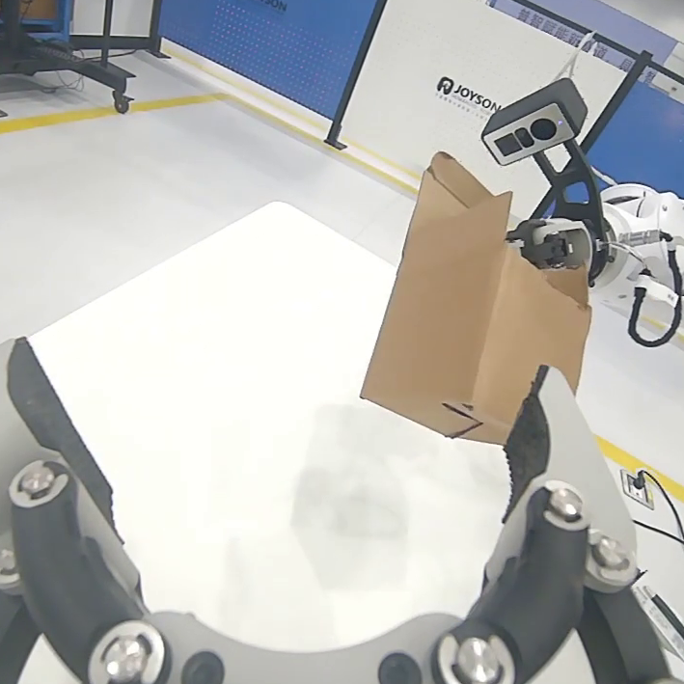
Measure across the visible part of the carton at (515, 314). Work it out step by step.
Physical size: about 10.7 cm
Endpoints: (394, 280), (587, 335)
Apparent size = sqrt((587 - 394)^2 + (335 - 280)^2) = 201 px
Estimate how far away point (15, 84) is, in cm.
221.8
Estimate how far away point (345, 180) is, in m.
2.77
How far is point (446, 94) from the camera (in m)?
2.73
